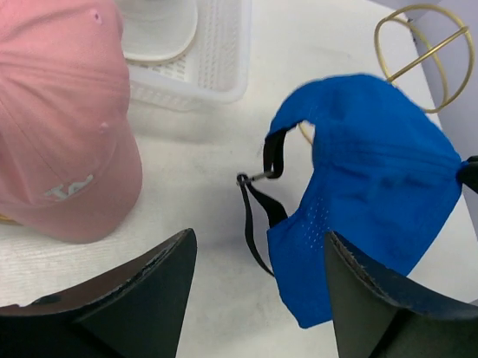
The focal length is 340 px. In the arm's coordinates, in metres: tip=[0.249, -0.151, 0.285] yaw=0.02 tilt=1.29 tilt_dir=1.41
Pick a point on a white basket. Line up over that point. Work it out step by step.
White basket: pixel (209, 74)
Going straight down, the gripper lands at: (138, 285)
Error right in the picture ≈ 0.041 m
Error up in the picture ≈ 0.265 m
Picture right, in the arm's axes = (cos(yaw), sin(yaw)) = (cos(0.02), sin(0.02)) = (1.000, 0.020)
Picture up, in the arm's axes = (-sin(yaw), cos(yaw)) = (-0.020, 1.000)
Move = error right × picture right + error up × picture up = 0.041 × (1.000, 0.020) + 0.265 × (-0.020, 1.000) = (0.036, 0.266) m
New position = tip + move = (0.249, -0.151) + (0.036, 0.266) = (0.285, 0.115) m
Length of the move = √(0.036² + 0.266²) = 0.268 m
Lined up to begin with (within 0.02 m)? 0.268 ≥ 0.02, so no
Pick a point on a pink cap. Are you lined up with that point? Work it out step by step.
Pink cap: pixel (68, 162)
Going straight down, the gripper lands at: (138, 285)
Error right in the picture ≈ -0.082 m
Error up in the picture ≈ 0.054 m
Picture right, in the arm's axes = (cos(yaw), sin(yaw)) = (cos(0.02), sin(0.02)) = (1.000, 0.020)
Picture up, in the arm's axes = (-sin(yaw), cos(yaw)) = (-0.020, 1.000)
Move = error right × picture right + error up × picture up = -0.082 × (1.000, 0.020) + 0.054 × (-0.020, 1.000) = (-0.083, 0.052) m
New position = tip + move = (0.249, -0.151) + (-0.083, 0.052) = (0.166, -0.099) m
Length of the move = √((-0.083)² + 0.052²) = 0.098 m
Lined up (within 0.02 m)? 0.098 ≥ 0.02, so no
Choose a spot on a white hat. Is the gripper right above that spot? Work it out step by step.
White hat: pixel (159, 12)
Going straight down, the gripper lands at: (138, 285)
Error right in the picture ≈ -0.036 m (as if seen from straight overhead; perspective puts the point's pixel right of the landing spot)
Error up in the picture ≈ 0.297 m
Picture right, in the arm's axes = (cos(yaw), sin(yaw)) = (cos(0.02), sin(0.02)) = (1.000, 0.020)
Picture up, in the arm's axes = (-sin(yaw), cos(yaw)) = (-0.020, 1.000)
Move = error right × picture right + error up × picture up = -0.036 × (1.000, 0.020) + 0.297 × (-0.020, 1.000) = (-0.042, 0.296) m
New position = tip + move = (0.249, -0.151) + (-0.042, 0.296) = (0.207, 0.145) m
Length of the move = √((-0.042)² + 0.296²) = 0.299 m
Lined up (within 0.02 m)? 0.299 ≥ 0.02, so no
